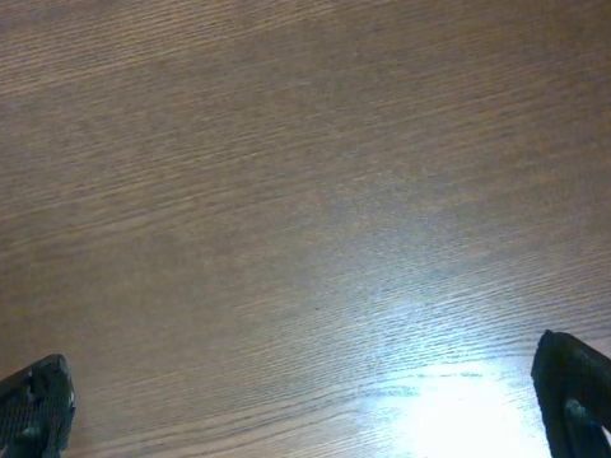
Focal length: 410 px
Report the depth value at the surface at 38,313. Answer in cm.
about 26.0 cm
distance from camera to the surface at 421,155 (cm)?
about 28.6 cm
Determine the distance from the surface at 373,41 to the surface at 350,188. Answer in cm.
about 9.6 cm
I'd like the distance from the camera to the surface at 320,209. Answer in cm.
about 28.0 cm
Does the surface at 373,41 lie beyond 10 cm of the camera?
yep
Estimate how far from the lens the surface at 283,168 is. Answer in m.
about 0.272 m
